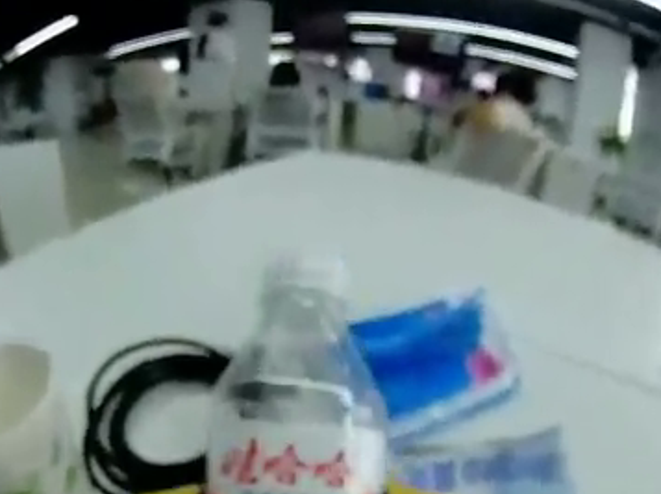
Q: Range to the surface at (302, 106) in inches? Format: JSON
A: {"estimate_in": 105.6}
Q: Tell me how far into the scene the surface at (541, 454) sits, measured from the camera. In inches, please. Format: JSON
A: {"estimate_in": 6.6}
Q: How far is the surface at (4, 363) from the surface at (567, 352) in inches? Format: JSON
A: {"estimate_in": 15.4}
Q: The surface at (32, 437) is less than 6.8in from camera, true? Format: JSON
A: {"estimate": true}
Q: In terms of distance from the camera, by what margin does the surface at (537, 74) exceed the surface at (4, 363) in inches? Format: JSON
A: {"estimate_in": 177.6}
Q: How long would a straight line from the surface at (541, 454) to the surface at (302, 106) be in inches? Format: JSON
A: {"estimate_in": 108.9}
